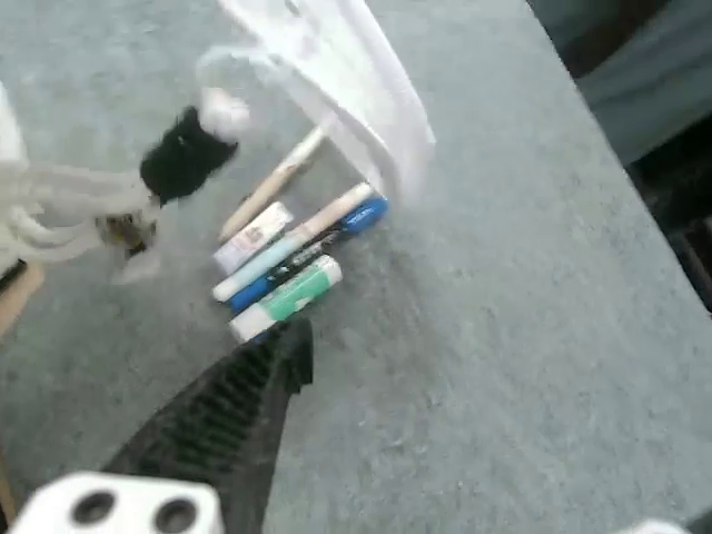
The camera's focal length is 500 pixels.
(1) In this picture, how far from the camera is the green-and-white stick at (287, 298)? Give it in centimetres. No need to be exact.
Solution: About 31 cm
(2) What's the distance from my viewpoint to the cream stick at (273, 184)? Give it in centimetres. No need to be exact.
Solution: About 34 cm
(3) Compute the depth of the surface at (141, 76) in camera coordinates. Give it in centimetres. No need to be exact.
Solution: About 33 cm
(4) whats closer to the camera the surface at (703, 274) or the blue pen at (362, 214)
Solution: The blue pen at (362, 214)
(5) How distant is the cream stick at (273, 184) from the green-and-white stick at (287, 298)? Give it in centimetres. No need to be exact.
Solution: About 8 cm
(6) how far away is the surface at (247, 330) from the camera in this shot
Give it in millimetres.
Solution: About 294 mm
